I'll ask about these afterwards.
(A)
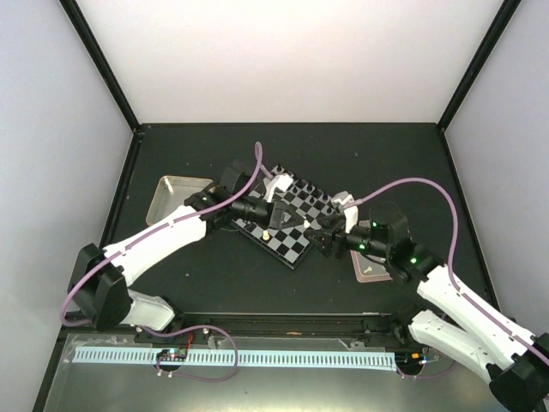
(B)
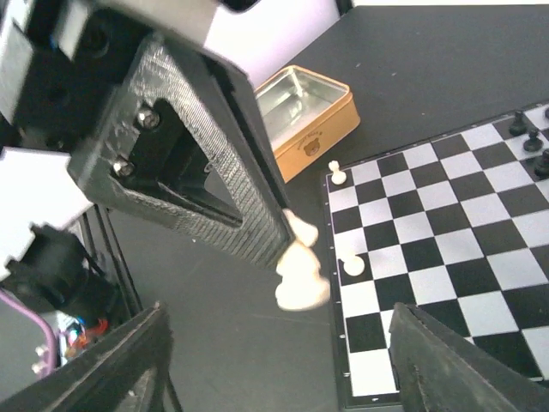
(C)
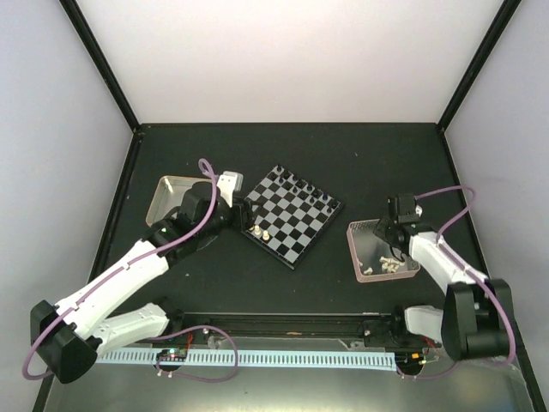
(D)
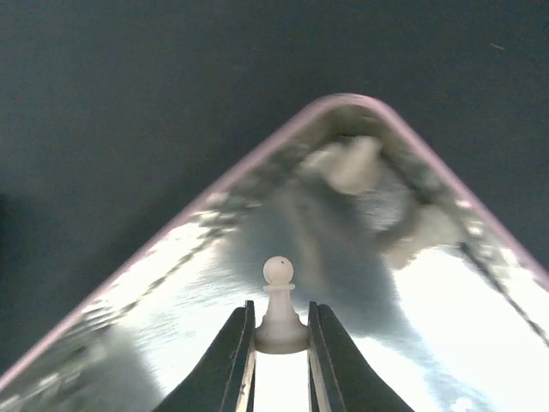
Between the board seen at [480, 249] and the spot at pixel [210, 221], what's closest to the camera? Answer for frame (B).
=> the spot at pixel [210, 221]
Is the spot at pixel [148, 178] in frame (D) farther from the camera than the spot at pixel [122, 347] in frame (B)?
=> yes
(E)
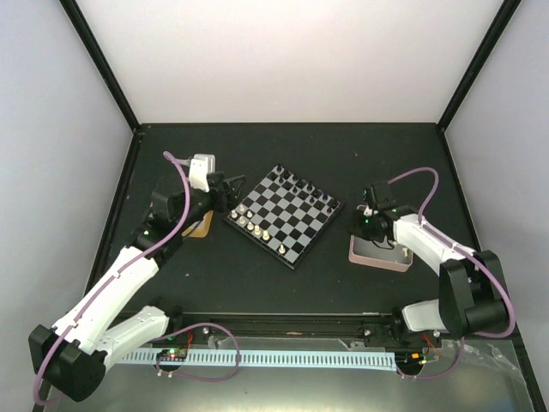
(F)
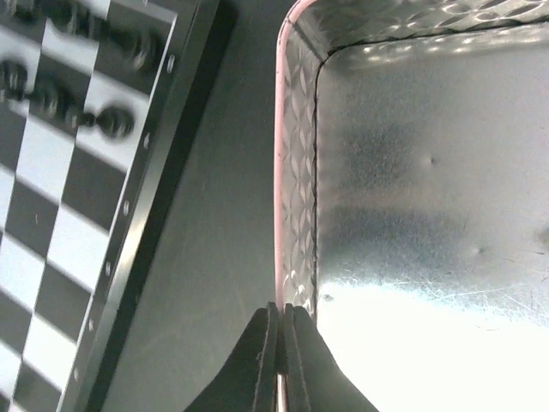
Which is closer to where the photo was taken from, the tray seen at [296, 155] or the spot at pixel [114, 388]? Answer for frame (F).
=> the tray seen at [296, 155]
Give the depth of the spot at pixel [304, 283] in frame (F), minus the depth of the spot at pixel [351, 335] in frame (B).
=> -17.7 cm
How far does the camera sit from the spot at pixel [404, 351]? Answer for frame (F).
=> roughly 12.5 cm
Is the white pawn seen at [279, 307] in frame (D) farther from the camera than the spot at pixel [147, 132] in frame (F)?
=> no
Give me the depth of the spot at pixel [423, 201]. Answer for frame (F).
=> roughly 11.6 cm
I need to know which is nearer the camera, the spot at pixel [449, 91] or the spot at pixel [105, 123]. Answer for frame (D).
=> the spot at pixel [449, 91]
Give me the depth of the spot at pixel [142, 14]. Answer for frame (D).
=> roughly 15.6 cm
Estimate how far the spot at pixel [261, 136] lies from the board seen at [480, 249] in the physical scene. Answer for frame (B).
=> roughly 25.6 cm
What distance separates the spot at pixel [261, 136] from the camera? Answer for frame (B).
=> roughly 12.2 cm
